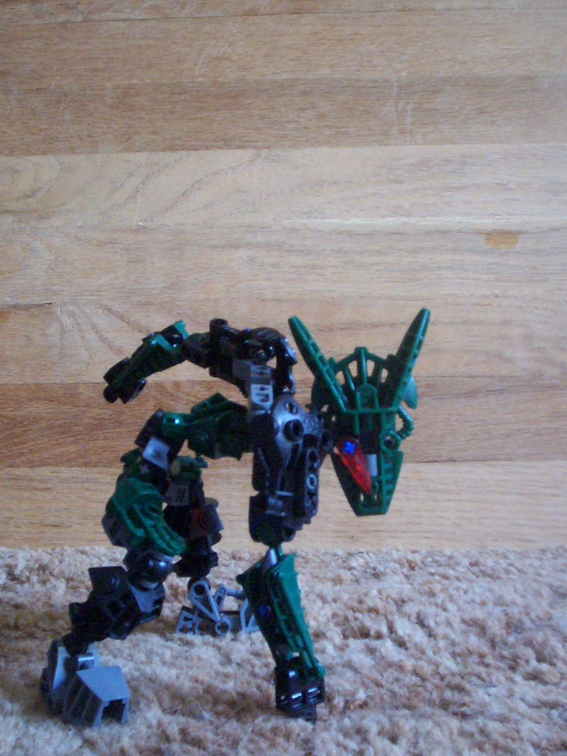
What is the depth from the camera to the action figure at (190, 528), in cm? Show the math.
Opposite edges: (183, 321), (96, 725)
Actual span across the view ≈ 17.3 cm
Span in the image = √((183 − 96)² + (725 − 321)²) = 413 px
Focal length ≈ 1050 px
Distance from the camera = focal length × actual span ÷ span in the image = 1050 × 17.3 ÷ 413 = 44.0 cm
